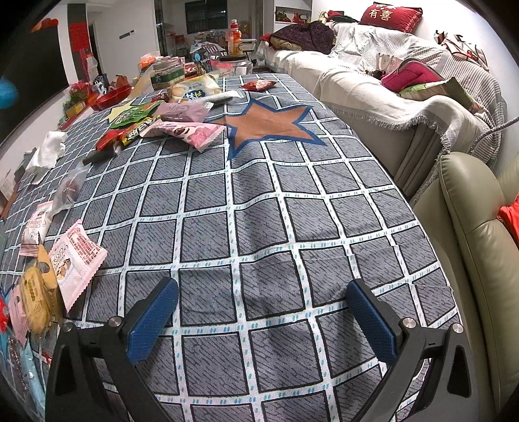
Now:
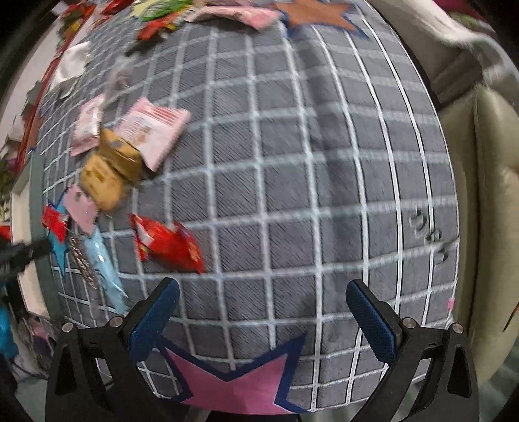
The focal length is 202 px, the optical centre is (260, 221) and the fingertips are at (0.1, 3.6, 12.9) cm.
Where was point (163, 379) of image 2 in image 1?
out of view
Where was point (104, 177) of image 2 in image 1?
[35, 297]
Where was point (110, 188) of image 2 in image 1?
[38, 311]
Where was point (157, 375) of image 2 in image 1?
out of view
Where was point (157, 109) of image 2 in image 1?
[82, 240]
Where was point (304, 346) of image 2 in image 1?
out of view
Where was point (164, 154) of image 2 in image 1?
[78, 297]
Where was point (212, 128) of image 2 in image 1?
[128, 279]
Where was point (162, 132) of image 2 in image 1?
[79, 270]
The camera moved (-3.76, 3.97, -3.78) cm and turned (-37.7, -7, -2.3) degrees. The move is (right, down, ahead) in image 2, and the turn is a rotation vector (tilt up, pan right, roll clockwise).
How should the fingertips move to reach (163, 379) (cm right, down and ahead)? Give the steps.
Same point in image 1: out of view, so can't triangulate
Estimated depth ≈ 18.0 cm
Right of the camera ≈ -12.7 cm
Down from the camera ≈ 20.7 cm
From the fingertips = (right, down, depth) - fingertips = (-12.7, 20.7, 18.0) - (0.1, 3.6, 12.9) = (-12.8, 17.1, 5.1) cm
Is that point where the fingertips would close? no
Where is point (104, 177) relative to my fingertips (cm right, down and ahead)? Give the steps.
Same point in image 1: (35, 297)
Lens distortion: too large to triangulate
Estimated depth ≈ 16.6 cm
Right of the camera ≈ -16.9 cm
Down from the camera ≈ -4.8 cm
From the fingertips = (right, down, depth) - fingertips = (-16.9, -4.8, 16.6) - (0.1, 3.6, 12.9) = (-17.0, -8.4, 3.7) cm
Is that point where the fingertips would close? no
